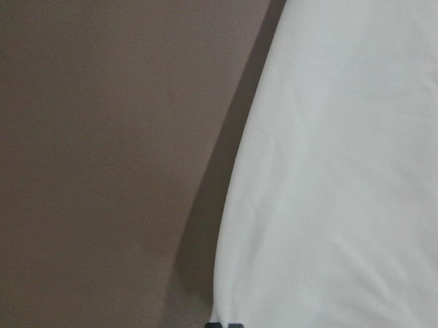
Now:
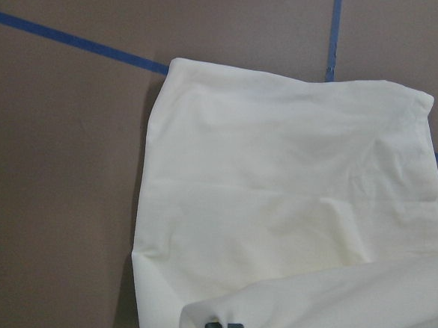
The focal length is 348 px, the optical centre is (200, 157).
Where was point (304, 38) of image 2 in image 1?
out of view
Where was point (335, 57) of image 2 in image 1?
out of view
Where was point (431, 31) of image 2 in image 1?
out of view
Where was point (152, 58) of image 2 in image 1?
out of view
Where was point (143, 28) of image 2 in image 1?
out of view
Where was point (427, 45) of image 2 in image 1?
out of view
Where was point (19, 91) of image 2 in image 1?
out of view
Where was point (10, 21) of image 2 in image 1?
out of view
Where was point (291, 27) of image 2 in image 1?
out of view
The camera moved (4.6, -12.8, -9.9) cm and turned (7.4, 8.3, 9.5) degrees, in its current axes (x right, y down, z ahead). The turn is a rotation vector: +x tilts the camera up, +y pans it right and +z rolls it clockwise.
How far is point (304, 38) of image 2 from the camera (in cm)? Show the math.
In image 1: out of view, so can't triangulate
Depth by eye: about 38.0 cm
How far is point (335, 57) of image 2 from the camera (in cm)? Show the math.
In image 1: out of view, so can't triangulate
Depth by eye: about 38.4 cm
